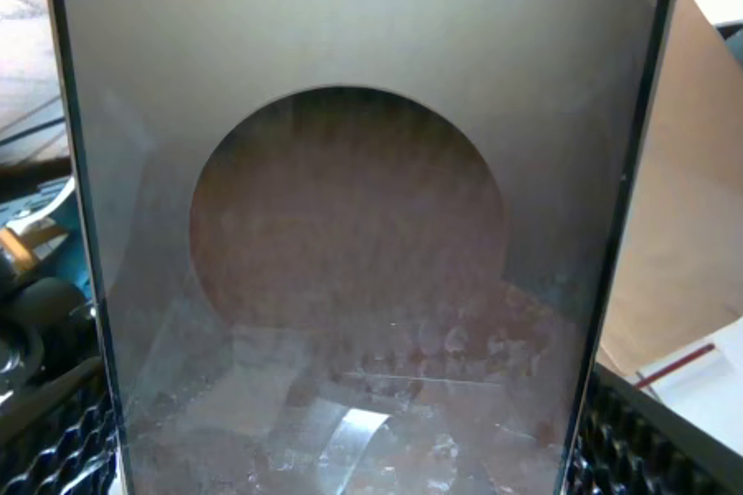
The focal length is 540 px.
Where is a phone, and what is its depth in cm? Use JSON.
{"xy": [359, 68], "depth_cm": 7.3}
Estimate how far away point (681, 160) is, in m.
0.817
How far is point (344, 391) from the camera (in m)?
0.087
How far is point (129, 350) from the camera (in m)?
0.085
